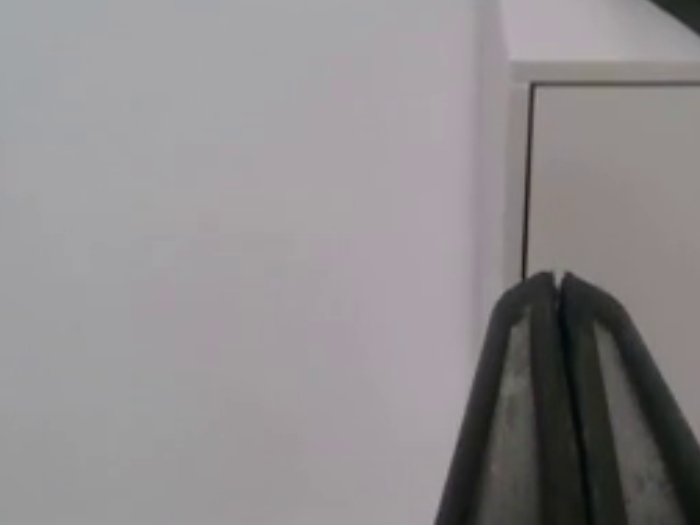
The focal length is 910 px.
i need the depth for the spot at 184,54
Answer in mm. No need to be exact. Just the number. 662
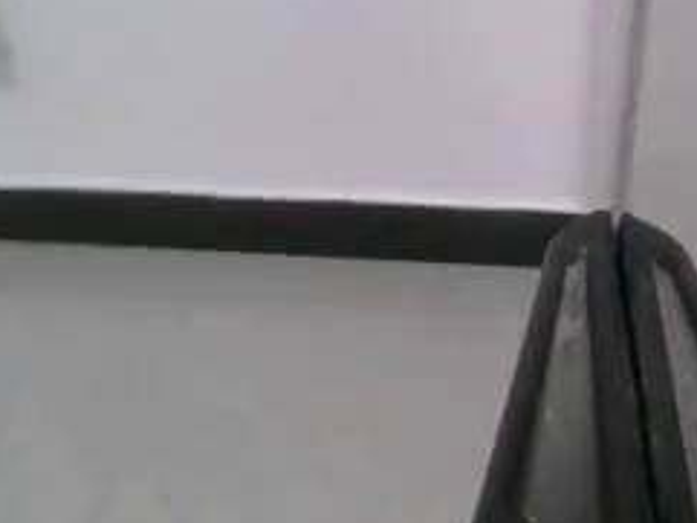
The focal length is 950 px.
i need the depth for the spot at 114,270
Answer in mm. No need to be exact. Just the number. 964
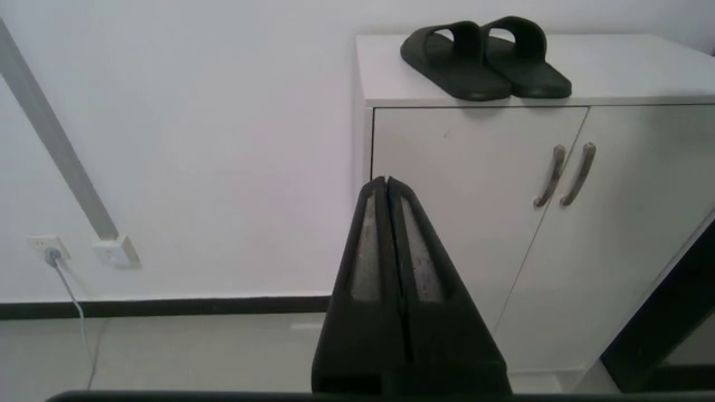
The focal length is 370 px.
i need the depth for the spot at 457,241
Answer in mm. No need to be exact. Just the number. 505
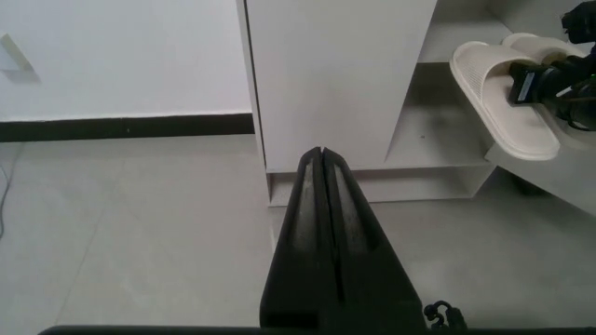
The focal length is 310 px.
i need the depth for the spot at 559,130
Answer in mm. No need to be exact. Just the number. 345
